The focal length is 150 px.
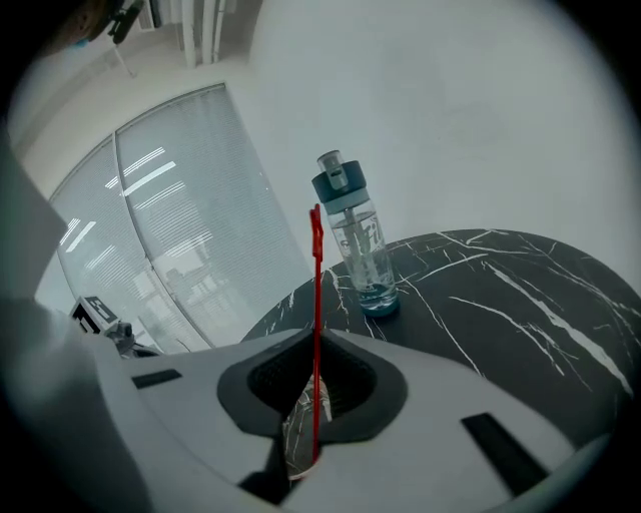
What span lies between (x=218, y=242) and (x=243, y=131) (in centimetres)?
93.0

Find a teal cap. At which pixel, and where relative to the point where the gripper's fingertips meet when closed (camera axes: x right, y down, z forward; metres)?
(346, 184), offset (0.038, -0.136, 0.066)

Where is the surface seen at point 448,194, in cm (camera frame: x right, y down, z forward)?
(44.1, -20.1, 41.1)

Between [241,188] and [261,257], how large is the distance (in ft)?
1.824

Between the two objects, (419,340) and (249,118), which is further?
(249,118)

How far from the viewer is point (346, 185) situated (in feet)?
0.567

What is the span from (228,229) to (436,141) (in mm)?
1271

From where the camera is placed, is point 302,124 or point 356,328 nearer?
point 356,328

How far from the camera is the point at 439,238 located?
37.7 cm

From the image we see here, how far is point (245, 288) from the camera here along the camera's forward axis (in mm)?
1126

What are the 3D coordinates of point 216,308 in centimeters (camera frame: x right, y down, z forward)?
(-82.3, 43.7, 103.0)

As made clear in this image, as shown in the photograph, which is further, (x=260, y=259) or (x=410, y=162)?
(x=260, y=259)

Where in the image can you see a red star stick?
(317, 330)

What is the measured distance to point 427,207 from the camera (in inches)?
19.17

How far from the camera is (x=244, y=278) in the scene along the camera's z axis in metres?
1.116

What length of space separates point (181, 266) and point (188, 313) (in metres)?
0.378

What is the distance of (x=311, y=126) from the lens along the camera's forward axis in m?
0.641

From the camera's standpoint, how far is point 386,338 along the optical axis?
0.663 feet

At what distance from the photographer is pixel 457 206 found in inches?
15.93
